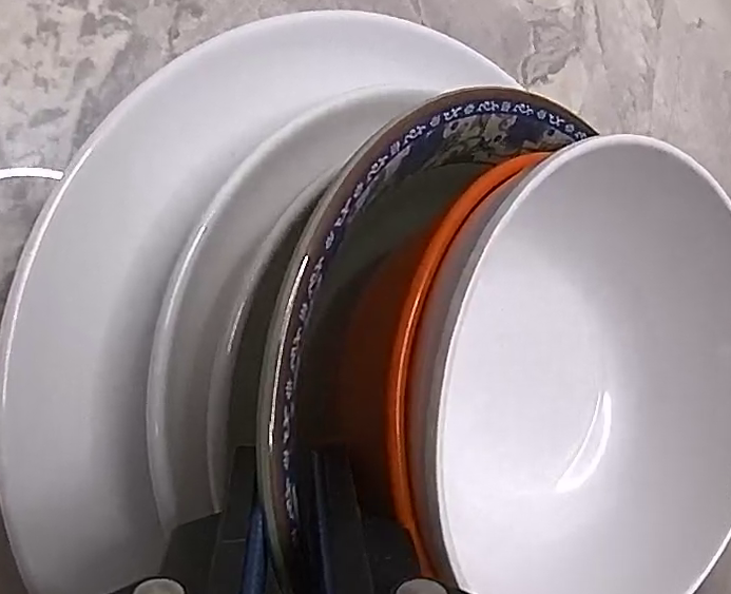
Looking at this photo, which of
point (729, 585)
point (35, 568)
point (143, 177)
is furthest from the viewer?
point (729, 585)

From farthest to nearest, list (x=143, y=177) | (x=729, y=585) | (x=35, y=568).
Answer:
1. (x=729, y=585)
2. (x=143, y=177)
3. (x=35, y=568)

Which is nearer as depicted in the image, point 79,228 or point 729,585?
point 79,228

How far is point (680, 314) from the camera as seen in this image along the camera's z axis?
165 mm

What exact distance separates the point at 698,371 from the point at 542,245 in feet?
0.194

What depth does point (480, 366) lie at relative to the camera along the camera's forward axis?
6.05 inches

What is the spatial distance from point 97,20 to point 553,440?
0.583ft

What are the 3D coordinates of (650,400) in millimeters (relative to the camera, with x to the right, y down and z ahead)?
(81, 28, 171)

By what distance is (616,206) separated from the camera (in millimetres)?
152

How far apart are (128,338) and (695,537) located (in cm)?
15.6

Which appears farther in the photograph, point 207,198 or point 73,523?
point 207,198

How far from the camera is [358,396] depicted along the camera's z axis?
0.383 ft

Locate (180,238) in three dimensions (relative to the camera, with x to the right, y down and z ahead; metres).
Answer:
(-0.046, -0.015, 0.160)

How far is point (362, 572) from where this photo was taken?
81mm

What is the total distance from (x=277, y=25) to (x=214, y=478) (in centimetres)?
12.5

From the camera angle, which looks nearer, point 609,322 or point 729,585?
point 609,322

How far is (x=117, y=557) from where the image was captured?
0.463 ft

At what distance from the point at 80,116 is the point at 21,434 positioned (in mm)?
92

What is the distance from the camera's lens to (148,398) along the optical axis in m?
0.144

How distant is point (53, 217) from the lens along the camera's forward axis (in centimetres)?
13.7

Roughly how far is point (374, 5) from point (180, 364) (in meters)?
0.165

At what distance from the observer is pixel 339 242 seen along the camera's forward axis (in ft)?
0.410

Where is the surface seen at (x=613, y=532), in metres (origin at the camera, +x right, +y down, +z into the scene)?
(0.069, 0.063, 0.161)
